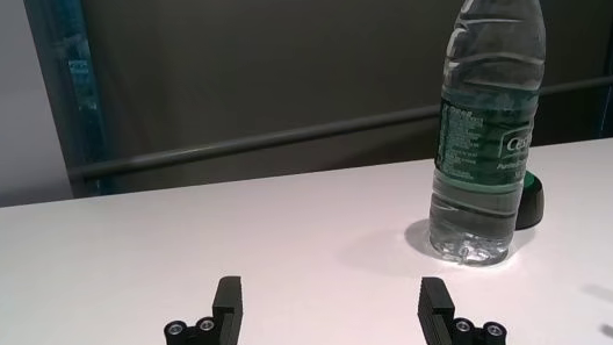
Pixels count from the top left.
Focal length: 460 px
- The bottle is how far from the camera, in cm? Answer in JSON.
- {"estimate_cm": 28.0}
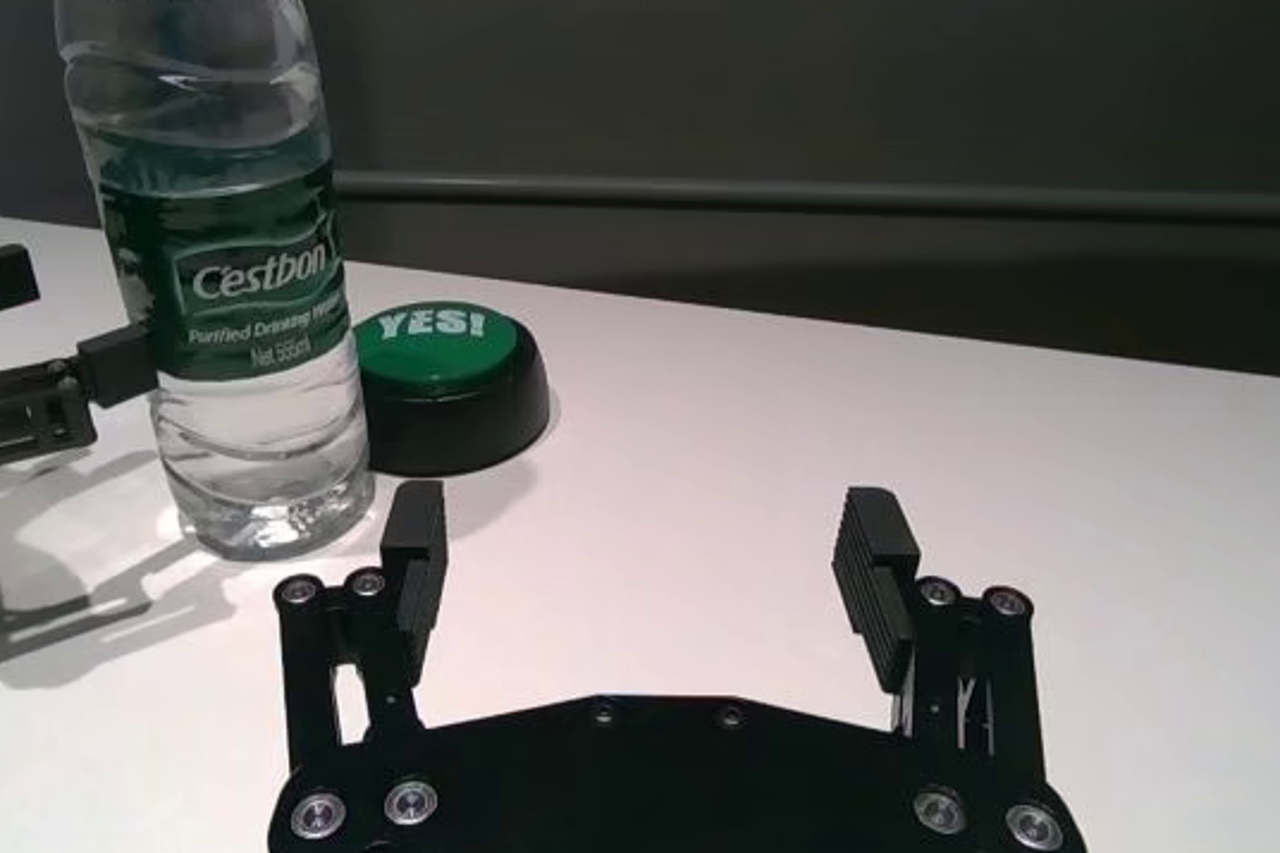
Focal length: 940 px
- The low round green button is how far from the camera, in cm? Answer in JSON.
- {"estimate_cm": 33.1}
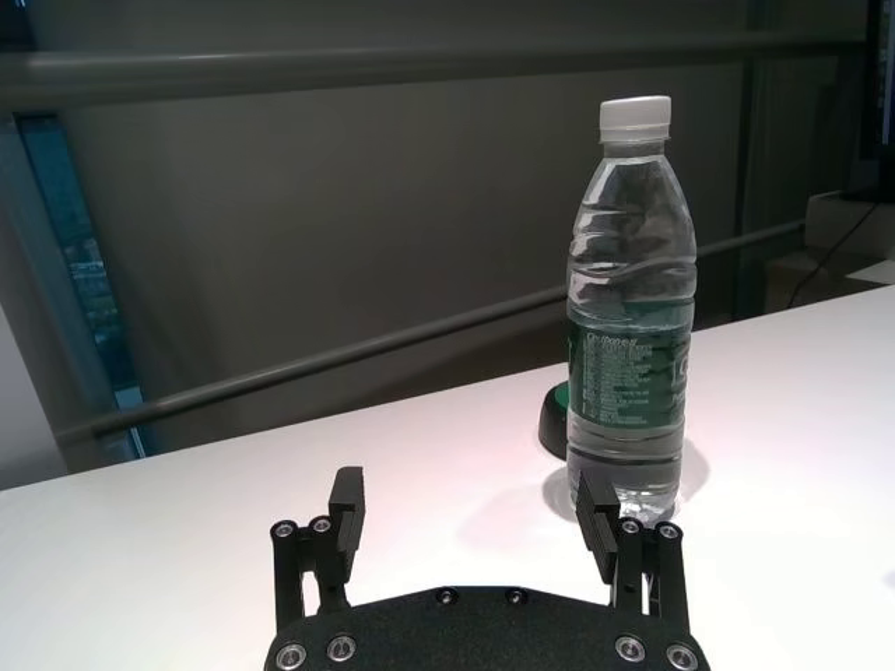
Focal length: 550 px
- The dark green label at (625, 376) is how far from the camera, in cm? Answer in JSON.
- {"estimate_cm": 25.0}
